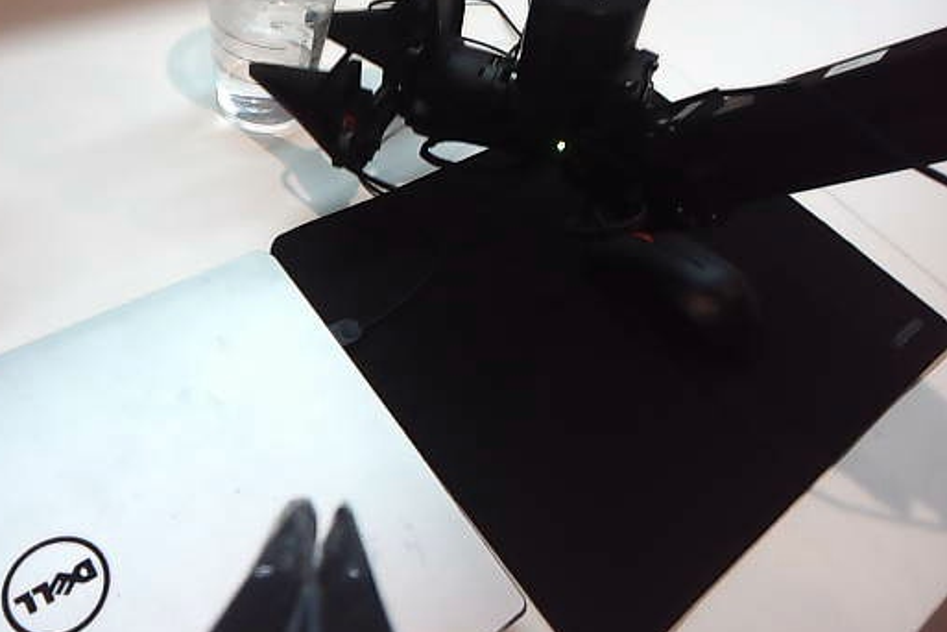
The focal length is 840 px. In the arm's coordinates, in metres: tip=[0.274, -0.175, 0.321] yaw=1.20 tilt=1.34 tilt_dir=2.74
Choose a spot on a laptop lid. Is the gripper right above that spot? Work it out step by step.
Laptop lid: at (76, 477)
Spot straight below the gripper: below the picture
Offset right in the picture: about -0.099 m
Offset up in the picture: about 0.145 m
Picture right, in the arm's axes = (cos(yaw), sin(yaw)) = (cos(1.20), sin(1.20)) = (0.362, 0.932)
Picture up, in the arm's axes = (-sin(yaw), cos(yaw)) = (-0.932, 0.362)
Move = offset right * picture right + offset up * picture up = -0.099 * (0.362, 0.932) + 0.145 * (-0.932, 0.362) = (-0.171, -0.040) m
Target = tip + move = (0.274, -0.175) + (-0.171, -0.040) = (0.103, -0.215) m
Distance to move = sqrt((-0.171)^2 + (-0.040)^2) = 0.176 m
Lined up (within 0.02 m)? 0.176 >= 0.02, so no
